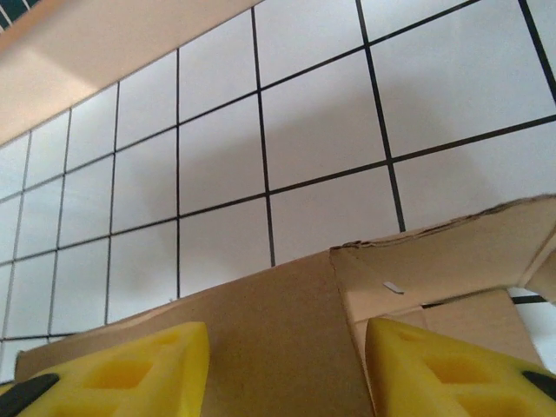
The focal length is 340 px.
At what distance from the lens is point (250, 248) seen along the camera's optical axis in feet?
0.925

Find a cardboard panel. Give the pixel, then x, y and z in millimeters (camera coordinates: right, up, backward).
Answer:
(278, 330), at (0, -30, -87)

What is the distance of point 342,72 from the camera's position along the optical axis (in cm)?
27.4

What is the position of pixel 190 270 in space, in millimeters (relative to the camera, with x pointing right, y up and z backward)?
(-78, -52, -308)

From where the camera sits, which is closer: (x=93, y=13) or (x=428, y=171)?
(x=428, y=171)

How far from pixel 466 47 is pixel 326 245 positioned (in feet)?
0.547

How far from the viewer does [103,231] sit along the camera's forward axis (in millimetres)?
380

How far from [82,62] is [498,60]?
1.366 feet

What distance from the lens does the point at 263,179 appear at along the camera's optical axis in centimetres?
29.0

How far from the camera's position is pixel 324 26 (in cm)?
29.3

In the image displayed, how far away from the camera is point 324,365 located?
0.079 m

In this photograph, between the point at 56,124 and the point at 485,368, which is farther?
the point at 56,124

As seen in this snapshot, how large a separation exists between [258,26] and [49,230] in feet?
1.164

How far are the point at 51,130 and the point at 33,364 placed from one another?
45.1cm

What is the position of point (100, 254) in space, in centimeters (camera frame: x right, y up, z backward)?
(-19.5, -4.6, -37.4)

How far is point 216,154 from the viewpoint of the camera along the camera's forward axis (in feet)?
1.056

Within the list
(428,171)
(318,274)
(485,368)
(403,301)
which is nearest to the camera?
(485,368)

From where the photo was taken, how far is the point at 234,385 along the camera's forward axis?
87 mm
